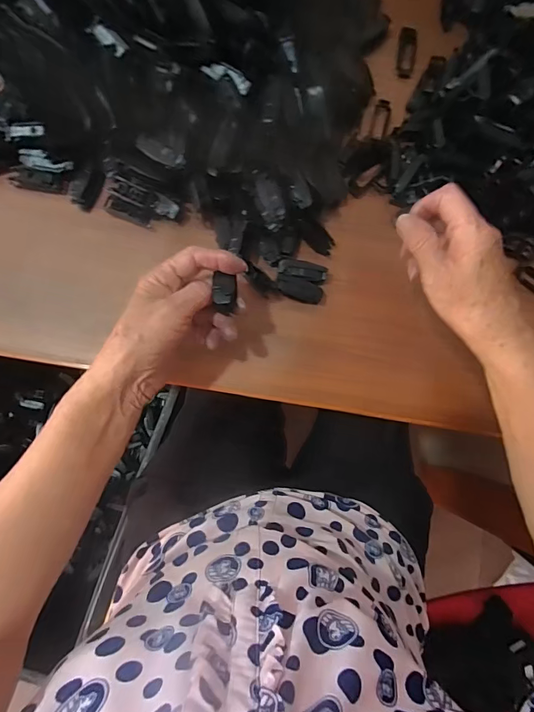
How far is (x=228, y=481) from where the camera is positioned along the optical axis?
472mm

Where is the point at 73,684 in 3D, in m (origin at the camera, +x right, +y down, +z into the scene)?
(-0.121, 0.206, 0.246)

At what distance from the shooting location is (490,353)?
289mm

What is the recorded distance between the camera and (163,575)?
0.342 metres

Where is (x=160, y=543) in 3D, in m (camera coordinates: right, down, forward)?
(-0.118, 0.207, 0.434)

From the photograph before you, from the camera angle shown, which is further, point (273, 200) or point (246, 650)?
point (273, 200)

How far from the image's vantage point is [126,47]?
348 mm

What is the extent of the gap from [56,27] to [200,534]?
474 millimetres

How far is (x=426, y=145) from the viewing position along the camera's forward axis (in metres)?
0.402

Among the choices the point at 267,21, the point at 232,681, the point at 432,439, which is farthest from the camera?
the point at 432,439

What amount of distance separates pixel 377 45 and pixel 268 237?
25.0 cm

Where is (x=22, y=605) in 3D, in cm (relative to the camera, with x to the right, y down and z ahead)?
(-17.2, 17.6, 27.7)

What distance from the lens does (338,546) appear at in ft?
1.271

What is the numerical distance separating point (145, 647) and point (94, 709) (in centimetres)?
4.5

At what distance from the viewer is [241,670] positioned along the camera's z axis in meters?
0.234

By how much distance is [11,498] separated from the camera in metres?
0.268

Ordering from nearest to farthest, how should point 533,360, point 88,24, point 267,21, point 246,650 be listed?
point 246,650
point 533,360
point 88,24
point 267,21

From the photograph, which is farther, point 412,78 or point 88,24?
point 412,78

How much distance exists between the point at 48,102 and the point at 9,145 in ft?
0.187

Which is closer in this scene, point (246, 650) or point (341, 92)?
point (246, 650)

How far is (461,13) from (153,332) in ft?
1.581

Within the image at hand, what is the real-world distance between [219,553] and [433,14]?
24.29 inches

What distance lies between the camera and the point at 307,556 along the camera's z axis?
1.135ft
